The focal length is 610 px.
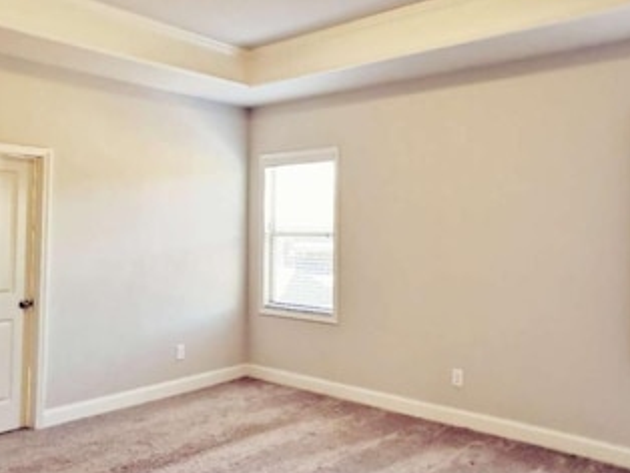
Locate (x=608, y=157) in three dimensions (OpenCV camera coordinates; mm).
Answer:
(1908, -519, 4048)

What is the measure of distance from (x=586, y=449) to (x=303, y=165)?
3243 millimetres

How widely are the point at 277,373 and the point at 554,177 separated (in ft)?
10.2

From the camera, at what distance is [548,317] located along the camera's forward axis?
14.1ft

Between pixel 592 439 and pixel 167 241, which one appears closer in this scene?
pixel 592 439

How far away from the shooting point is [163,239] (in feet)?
17.6

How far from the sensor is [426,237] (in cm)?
491

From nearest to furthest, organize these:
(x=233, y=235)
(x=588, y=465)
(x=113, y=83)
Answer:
(x=588, y=465) → (x=113, y=83) → (x=233, y=235)

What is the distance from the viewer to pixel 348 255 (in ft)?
17.7

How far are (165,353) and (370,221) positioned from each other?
213 centimetres

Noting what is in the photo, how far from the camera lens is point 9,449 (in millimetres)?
4094

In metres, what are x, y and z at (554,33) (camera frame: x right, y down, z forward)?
(1.47, -1.26, 3.80)

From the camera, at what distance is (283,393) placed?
217 inches

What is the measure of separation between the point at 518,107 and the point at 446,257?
4.04 ft

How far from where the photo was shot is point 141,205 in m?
5.18

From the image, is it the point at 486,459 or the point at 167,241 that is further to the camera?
the point at 167,241

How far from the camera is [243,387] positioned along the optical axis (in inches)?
225

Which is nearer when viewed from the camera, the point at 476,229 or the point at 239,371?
the point at 476,229

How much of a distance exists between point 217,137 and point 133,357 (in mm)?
2161

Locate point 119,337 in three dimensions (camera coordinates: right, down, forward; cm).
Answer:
(-162, 83, 504)

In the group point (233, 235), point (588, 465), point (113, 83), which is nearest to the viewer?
point (588, 465)

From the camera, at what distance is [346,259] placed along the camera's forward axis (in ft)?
17.7

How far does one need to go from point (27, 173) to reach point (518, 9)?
3.64 metres
